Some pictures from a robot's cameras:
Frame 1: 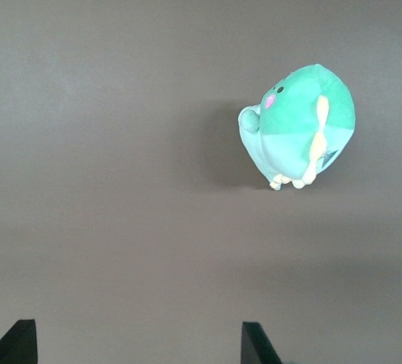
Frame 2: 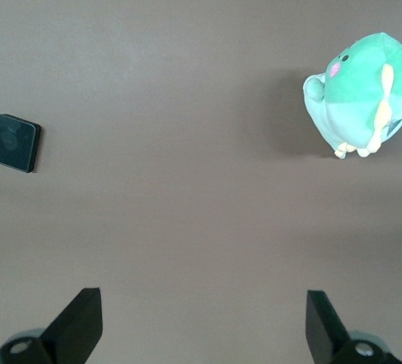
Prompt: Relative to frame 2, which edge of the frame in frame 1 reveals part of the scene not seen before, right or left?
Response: right

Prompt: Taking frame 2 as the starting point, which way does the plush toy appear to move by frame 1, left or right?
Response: left

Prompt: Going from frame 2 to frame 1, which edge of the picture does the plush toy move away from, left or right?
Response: right

